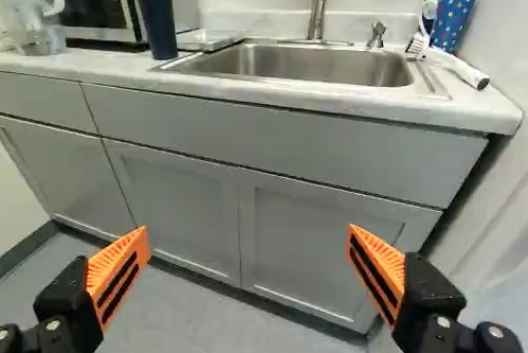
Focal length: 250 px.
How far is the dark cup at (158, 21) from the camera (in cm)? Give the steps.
True size: about 7.6 cm
Edge pixels: (145, 23), (173, 20)
Size in the image = sqrt((173 - 145)^2 + (23 - 20)^2) = 28 px
Depth = focal length * true size / size in the image = 250 * 7.6 / 28 = 67.9 cm
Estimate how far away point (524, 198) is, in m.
0.35
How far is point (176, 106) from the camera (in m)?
0.61
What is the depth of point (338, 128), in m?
0.49
